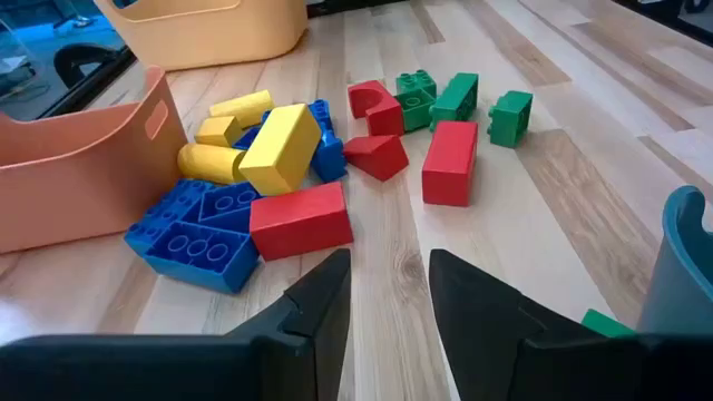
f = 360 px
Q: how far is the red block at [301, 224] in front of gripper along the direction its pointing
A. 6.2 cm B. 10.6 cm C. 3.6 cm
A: B. 10.6 cm
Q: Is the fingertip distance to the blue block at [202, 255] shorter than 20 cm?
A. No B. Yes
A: B. Yes
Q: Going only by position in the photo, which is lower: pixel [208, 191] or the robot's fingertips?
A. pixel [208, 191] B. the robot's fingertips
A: B. the robot's fingertips
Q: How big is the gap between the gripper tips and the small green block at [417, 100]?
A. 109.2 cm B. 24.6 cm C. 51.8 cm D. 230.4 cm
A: B. 24.6 cm
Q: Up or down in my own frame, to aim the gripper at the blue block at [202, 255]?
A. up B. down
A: B. down
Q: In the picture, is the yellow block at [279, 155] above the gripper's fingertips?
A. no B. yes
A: B. yes
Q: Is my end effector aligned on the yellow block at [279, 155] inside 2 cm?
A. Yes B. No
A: B. No
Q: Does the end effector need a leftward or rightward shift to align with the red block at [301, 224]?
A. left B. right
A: A. left
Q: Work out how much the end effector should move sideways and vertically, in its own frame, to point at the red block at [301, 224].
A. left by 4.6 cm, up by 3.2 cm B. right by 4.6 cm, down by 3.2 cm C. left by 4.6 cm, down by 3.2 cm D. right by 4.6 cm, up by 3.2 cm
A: C. left by 4.6 cm, down by 3.2 cm
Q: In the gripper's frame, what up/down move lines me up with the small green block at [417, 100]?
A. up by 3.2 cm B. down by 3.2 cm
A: A. up by 3.2 cm
